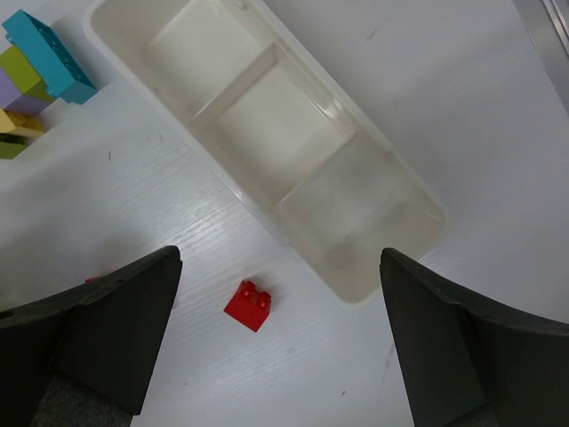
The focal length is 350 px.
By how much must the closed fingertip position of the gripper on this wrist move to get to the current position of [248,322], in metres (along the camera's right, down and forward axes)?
(-0.028, 0.068, 0.123)

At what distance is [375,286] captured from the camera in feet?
0.80

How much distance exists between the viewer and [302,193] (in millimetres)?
290

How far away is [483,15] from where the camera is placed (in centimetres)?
27.9

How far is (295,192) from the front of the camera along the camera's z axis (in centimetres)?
28.0

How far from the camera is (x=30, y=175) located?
294 mm

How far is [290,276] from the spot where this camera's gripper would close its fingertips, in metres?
0.16

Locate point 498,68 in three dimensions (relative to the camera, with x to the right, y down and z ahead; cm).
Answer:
(16.9, -11.7, 28.3)

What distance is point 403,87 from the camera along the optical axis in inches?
11.23

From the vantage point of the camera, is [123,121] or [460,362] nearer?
[460,362]

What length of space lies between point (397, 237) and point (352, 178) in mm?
60

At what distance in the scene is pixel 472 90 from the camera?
0.28 m

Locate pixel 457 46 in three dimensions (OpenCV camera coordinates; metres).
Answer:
(0.135, -0.134, 0.282)

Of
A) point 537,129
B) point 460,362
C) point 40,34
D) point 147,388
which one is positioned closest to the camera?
point 460,362

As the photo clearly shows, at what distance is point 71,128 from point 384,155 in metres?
0.26

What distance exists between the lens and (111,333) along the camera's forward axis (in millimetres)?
95

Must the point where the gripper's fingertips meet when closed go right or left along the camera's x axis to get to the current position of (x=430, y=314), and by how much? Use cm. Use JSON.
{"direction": "right", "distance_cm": 4.4}

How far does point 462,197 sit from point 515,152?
0.188 ft

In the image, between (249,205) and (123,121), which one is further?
(123,121)

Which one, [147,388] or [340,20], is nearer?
[147,388]

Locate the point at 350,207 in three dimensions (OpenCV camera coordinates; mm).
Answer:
(49, -3, 292)

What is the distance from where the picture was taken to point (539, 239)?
0.971ft

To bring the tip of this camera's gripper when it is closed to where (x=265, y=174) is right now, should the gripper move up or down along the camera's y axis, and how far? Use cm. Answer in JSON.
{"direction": "up", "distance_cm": 4.9}

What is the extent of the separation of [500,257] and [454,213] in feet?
0.18

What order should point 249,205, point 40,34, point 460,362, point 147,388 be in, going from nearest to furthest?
point 460,362
point 147,388
point 249,205
point 40,34

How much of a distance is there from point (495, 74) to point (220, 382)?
0.35 m

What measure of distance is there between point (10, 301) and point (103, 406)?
293mm
